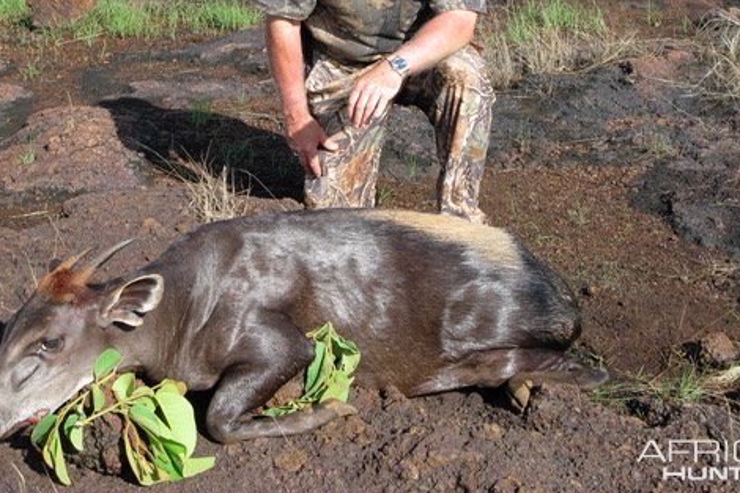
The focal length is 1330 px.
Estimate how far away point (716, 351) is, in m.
4.527
